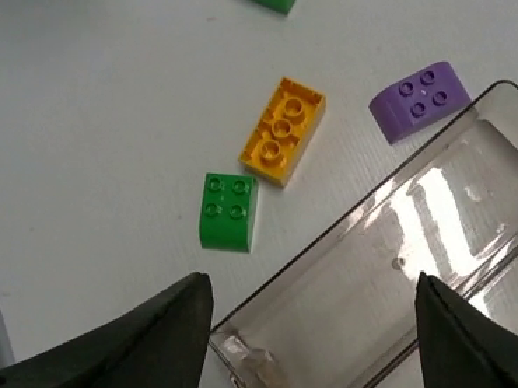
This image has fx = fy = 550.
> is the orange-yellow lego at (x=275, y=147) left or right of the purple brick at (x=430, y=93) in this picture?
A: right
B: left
B: left
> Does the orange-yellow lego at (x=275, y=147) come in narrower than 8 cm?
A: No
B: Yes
B: Yes
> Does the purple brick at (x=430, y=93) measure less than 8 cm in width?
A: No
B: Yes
B: Yes
